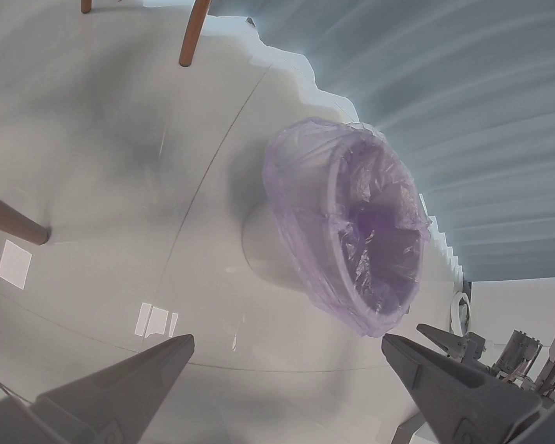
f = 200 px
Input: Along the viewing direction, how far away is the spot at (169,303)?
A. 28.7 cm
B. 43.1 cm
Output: A.
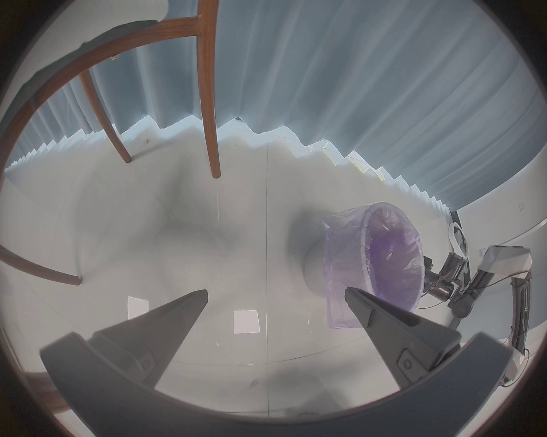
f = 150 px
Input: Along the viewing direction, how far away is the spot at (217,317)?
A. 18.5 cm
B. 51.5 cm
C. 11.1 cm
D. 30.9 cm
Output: D.
